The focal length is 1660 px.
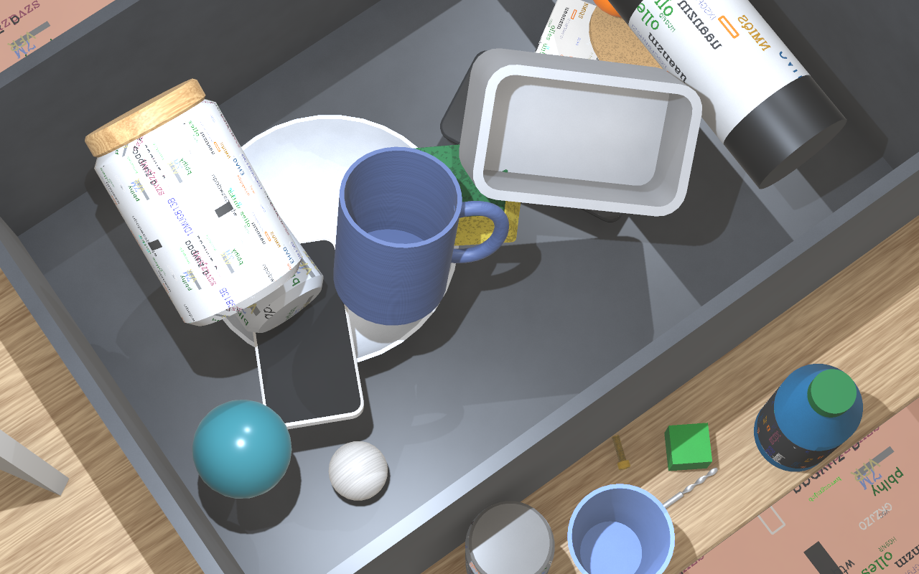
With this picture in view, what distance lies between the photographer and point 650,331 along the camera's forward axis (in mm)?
1250

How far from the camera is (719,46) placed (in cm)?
113.4

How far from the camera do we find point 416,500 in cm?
121.6

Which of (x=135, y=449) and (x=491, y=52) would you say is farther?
(x=491, y=52)

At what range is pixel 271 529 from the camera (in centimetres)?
121.0

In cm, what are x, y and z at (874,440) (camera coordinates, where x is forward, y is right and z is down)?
(216.8, 54.4, 20.1)

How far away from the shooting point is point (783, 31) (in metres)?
1.31

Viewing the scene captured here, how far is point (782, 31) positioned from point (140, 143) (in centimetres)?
55.0

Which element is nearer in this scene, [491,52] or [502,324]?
[491,52]

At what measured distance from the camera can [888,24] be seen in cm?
115.2

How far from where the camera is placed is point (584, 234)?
1.27 meters

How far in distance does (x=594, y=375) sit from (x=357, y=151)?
246 millimetres

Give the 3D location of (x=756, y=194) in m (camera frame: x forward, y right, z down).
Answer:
(1.280, 0.229, -0.071)

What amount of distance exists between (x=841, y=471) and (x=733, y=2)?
1144mm

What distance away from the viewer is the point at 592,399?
1014 millimetres

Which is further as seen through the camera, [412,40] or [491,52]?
[412,40]

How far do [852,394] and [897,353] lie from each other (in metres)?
0.17
